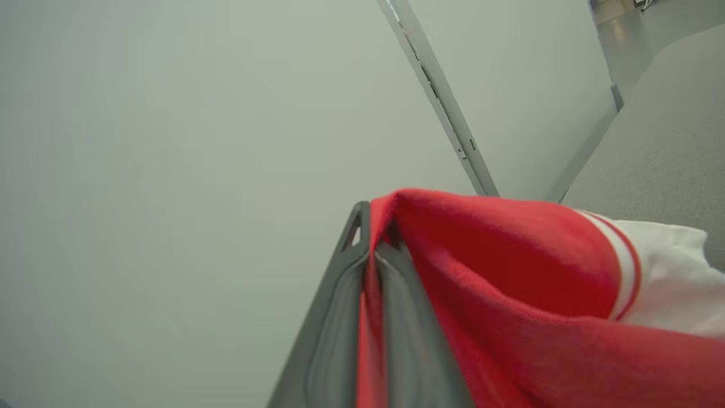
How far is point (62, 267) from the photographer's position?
13.02 inches

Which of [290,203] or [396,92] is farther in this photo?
[396,92]

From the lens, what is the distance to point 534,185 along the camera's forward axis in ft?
2.90

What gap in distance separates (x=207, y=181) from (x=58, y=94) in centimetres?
20.1

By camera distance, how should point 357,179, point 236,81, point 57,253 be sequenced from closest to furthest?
1. point 57,253
2. point 236,81
3. point 357,179

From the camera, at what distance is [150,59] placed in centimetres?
37.2

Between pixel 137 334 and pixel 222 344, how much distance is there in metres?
0.12

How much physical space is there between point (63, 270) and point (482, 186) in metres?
0.85

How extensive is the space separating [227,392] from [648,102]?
3.228 ft

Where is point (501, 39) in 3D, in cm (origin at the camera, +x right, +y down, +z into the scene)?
(38.1, -43.3, 75.3)

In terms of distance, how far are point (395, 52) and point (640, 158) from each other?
1.677 feet

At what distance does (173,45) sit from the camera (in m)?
0.39

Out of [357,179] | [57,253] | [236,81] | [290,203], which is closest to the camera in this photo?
[57,253]

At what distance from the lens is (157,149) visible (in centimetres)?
38.3

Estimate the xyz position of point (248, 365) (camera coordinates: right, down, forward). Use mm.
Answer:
(-195, 288, 465)

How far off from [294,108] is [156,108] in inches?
8.06

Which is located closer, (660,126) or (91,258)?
(91,258)

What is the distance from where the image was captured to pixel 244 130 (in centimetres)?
44.8

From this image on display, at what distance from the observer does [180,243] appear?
16.03 inches

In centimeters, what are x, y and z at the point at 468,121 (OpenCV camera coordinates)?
(27.4, -19.4, 72.0)

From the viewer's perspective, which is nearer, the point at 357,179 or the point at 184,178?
the point at 184,178

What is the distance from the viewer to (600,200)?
1.561ft

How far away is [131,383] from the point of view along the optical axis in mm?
377
